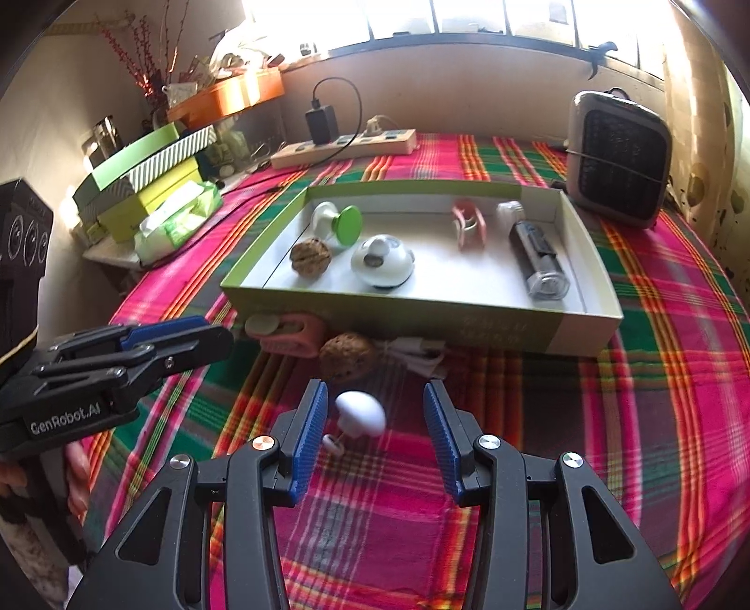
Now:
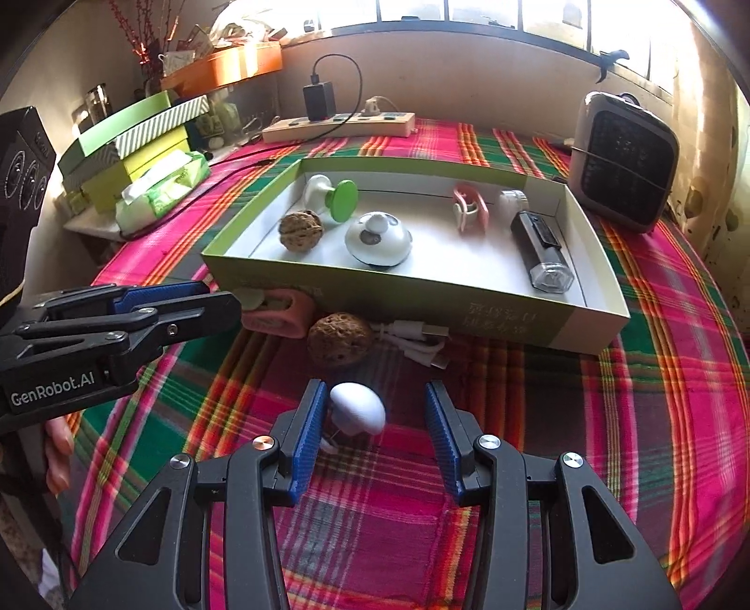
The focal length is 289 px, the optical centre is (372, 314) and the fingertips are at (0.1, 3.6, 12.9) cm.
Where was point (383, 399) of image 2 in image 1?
[386, 407]
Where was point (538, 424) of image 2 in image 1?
[536, 427]
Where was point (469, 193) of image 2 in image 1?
[467, 208]
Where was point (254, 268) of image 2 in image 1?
[268, 296]
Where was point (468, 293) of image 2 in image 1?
[463, 309]
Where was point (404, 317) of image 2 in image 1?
[406, 334]
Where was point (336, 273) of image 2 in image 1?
[342, 298]
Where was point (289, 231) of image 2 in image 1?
[299, 258]
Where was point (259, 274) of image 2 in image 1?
[273, 301]
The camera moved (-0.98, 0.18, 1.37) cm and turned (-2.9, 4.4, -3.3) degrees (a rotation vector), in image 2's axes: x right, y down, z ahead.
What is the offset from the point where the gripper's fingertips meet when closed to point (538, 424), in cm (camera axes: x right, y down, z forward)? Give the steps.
In image 1: (536, 427)
Lens distortion: large, but it has little effect on this depth
Corrected for the turn = (536, 427) rotated by (2.9, -4.4, 3.3) degrees = (499, 415)
Shift in x = 499 - 538 = -39 px
Pixels from centre = 499 - 372 = 127 px
Depth = (focal length * move right - pixels from centre * move ahead) / shift = (289 * (-0.98) - 127 * 1.37) / (-39) = (-283.22 - 173.99) / (-39) = -457.21 / (-39) = 11.7 cm
Right of the camera: about 8.1 cm
Down from the camera: about 5.4 cm
Offset = (right, down, depth) - fingertips = (8.1, 5.4, 11.7) - (0.1, 3.6, 12.9) = (8.0, 1.8, -1.2) cm
Is that point where the fingertips would close? no
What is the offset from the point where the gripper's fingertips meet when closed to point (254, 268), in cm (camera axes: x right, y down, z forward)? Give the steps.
In image 1: (268, 296)
Lens distortion: too large to triangulate
Depth: about 14.3 cm
Right of the camera: about -6.3 cm
Down from the camera: about -2.5 cm
Offset = (right, down, depth) - fingertips = (-6.3, -2.5, 14.3) - (0.1, 3.6, 12.9) = (-6.4, -6.1, 1.4) cm
Is that point where the fingertips would close? no
